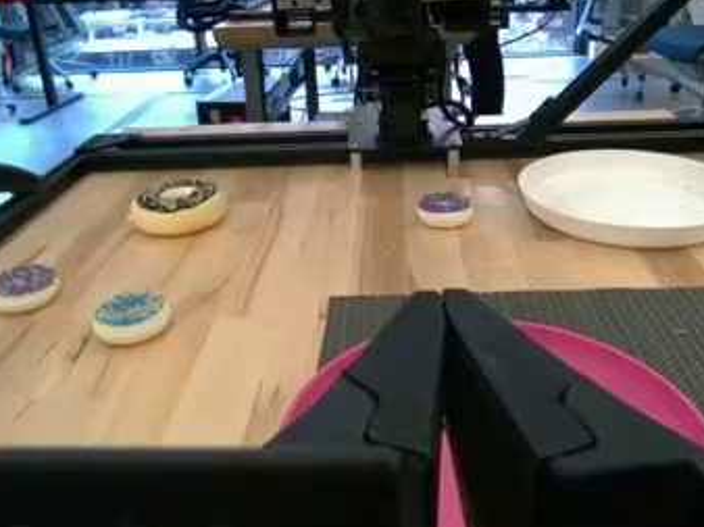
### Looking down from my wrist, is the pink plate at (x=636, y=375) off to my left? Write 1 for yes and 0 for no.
0

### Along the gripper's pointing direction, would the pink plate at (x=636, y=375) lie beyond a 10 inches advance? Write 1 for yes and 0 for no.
0

